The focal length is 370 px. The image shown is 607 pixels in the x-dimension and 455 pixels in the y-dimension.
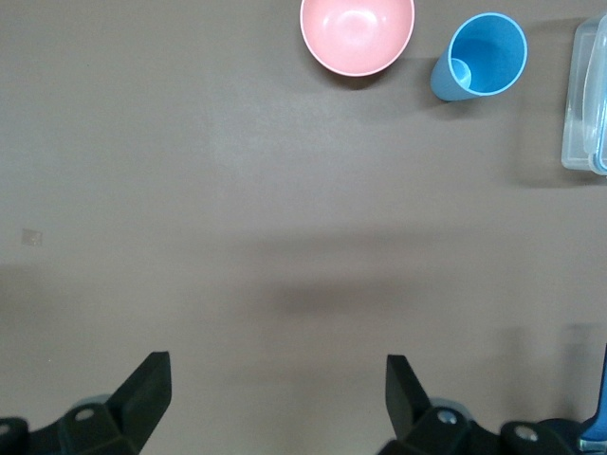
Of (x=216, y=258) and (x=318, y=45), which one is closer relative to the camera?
(x=318, y=45)

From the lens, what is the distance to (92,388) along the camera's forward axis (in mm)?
571

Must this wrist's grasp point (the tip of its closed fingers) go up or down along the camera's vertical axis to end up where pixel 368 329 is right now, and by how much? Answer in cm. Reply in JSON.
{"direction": "down", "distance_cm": 9.0}

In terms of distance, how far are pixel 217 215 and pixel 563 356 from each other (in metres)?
0.558

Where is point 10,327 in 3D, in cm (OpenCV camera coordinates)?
(-45.3, 15.1, 55.8)

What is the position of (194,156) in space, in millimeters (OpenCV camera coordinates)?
(-156, -101, 514)

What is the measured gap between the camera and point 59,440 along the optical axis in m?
0.096

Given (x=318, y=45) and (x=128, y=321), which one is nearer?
(x=318, y=45)

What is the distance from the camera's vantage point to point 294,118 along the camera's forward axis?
50.3 centimetres

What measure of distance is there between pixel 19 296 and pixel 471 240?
67.7cm

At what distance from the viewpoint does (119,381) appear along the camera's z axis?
1.865ft

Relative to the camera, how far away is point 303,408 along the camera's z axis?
1.868 feet

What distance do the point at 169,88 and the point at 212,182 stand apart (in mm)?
140

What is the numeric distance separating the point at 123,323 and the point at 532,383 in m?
0.630

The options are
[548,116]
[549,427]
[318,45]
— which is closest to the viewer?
[318,45]

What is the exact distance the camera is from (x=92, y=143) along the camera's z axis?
1.684ft

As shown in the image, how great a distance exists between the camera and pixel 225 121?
1.659 feet

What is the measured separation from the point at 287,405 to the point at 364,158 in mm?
392

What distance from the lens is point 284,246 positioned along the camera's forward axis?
1.740 ft

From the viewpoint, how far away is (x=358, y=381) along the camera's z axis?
1.839 ft

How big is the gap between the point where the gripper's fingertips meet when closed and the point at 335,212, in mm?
371

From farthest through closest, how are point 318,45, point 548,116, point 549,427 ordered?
1. point 549,427
2. point 548,116
3. point 318,45

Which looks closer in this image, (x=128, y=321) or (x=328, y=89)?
(x=328, y=89)

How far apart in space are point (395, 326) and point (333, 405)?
15.9cm

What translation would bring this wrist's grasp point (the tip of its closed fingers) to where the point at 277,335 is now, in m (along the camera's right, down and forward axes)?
(-0.032, 0.100, 0.387)

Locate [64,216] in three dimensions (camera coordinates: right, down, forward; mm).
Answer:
(-351, -18, 530)

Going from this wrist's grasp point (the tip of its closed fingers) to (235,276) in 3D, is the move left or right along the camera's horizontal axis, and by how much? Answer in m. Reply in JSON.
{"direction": "left", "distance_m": 0.092}
